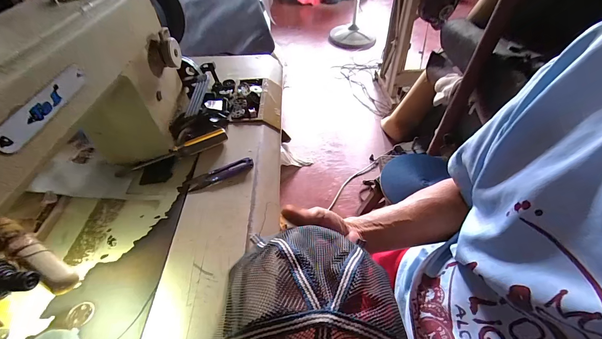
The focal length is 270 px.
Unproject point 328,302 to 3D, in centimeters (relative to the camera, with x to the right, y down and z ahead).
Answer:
(1.9, 9.0, 18.7)

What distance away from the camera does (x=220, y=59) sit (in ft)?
2.11

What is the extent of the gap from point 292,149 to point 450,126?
0.84m

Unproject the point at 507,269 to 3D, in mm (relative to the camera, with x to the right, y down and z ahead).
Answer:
(185, 90, 246)

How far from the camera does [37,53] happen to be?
22.7 centimetres

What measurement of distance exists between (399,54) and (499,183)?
1.60 meters

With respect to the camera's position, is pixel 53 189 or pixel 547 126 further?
pixel 53 189

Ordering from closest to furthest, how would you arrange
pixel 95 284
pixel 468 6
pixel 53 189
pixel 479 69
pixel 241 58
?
pixel 95 284 → pixel 53 189 → pixel 241 58 → pixel 479 69 → pixel 468 6

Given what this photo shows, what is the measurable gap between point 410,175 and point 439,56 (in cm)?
54.7

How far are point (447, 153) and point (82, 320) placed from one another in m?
0.97

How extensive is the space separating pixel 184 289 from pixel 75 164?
11.89 inches

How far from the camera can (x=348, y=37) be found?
8.076ft

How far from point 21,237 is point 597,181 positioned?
1.407ft

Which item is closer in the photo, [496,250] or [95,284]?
[496,250]

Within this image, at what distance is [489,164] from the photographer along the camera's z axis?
297mm

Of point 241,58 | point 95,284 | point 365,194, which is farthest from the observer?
point 365,194

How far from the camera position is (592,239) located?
0.19m

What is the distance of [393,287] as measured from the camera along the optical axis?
1.448 feet

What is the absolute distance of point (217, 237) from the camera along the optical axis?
345 mm

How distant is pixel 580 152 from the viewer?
0.21 metres

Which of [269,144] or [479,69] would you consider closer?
[269,144]

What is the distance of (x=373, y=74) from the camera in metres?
2.09

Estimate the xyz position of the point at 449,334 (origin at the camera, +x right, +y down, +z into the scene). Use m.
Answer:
(0.156, 0.174, 0.289)
